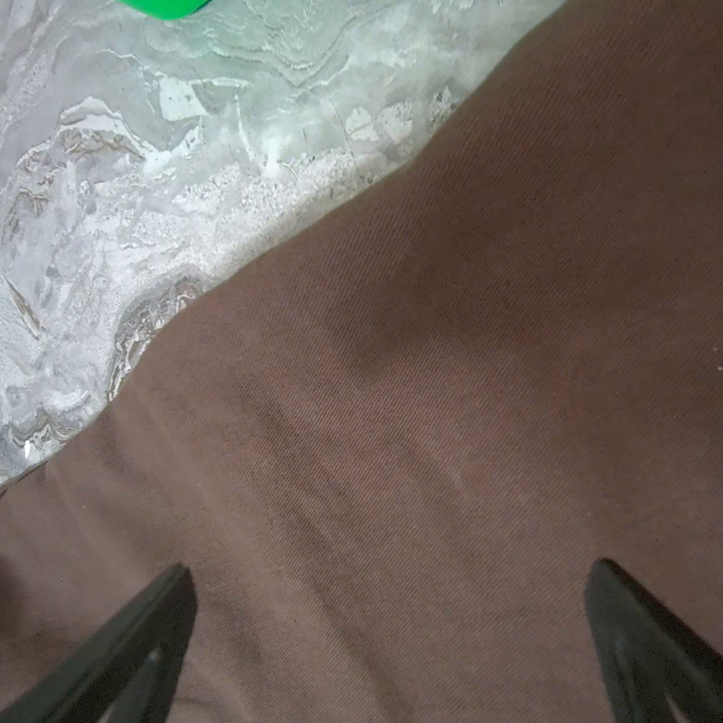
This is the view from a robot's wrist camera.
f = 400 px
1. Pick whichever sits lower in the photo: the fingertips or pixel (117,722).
Pixel (117,722)
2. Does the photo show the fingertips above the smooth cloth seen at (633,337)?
No
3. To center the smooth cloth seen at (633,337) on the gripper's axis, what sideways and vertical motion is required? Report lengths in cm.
Right 8.2 centimeters; up 3.3 centimeters
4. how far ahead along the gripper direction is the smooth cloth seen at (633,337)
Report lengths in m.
Roughly 0.058 meters
